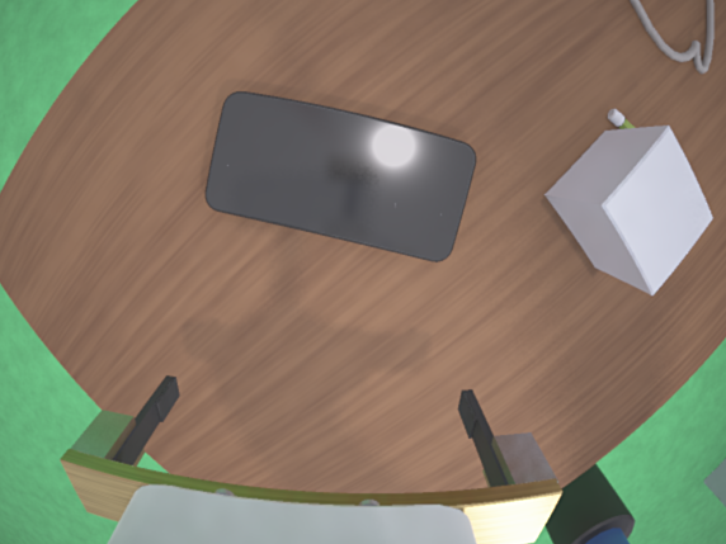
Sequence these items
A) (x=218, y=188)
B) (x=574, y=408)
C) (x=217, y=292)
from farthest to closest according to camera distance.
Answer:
(x=574, y=408)
(x=217, y=292)
(x=218, y=188)

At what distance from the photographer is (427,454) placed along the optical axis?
261 millimetres

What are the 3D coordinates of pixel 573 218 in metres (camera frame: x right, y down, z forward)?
(0.121, -0.030, 0.201)

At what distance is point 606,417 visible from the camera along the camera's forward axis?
0.260 metres

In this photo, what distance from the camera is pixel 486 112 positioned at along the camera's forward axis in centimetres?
20.2

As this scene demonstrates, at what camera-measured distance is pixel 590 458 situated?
0.271 metres

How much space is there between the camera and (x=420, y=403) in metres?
0.249

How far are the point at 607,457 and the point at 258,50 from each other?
57.06 inches

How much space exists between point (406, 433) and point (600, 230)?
7.12 inches

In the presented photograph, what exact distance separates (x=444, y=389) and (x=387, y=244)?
10.7cm

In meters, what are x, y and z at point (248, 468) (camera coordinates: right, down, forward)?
(-0.087, 0.151, 0.263)

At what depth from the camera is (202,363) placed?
239 mm

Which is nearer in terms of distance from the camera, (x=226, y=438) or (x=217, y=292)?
(x=217, y=292)

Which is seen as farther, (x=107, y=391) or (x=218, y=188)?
(x=107, y=391)

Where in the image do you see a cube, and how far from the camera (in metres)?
[633,204], 0.154 metres

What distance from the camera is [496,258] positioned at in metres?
0.224

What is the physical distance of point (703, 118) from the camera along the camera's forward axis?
19.9 centimetres

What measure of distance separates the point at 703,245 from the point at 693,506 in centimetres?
209.8

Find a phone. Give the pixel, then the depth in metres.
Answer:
(339, 175), 0.203 metres
